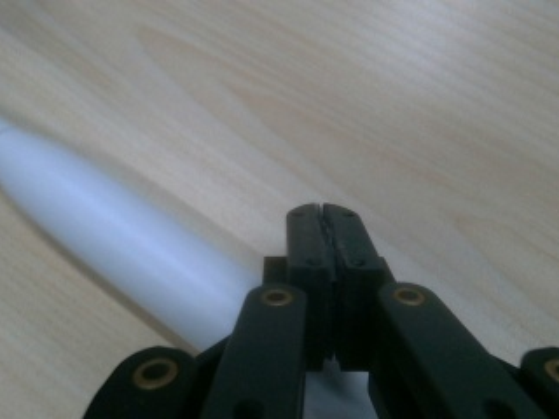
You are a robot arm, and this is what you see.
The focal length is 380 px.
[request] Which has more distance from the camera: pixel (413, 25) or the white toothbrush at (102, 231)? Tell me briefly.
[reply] My answer is pixel (413, 25).
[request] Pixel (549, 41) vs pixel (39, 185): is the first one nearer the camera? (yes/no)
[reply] no
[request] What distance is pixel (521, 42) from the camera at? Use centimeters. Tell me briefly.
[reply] That's 16.6 centimetres.
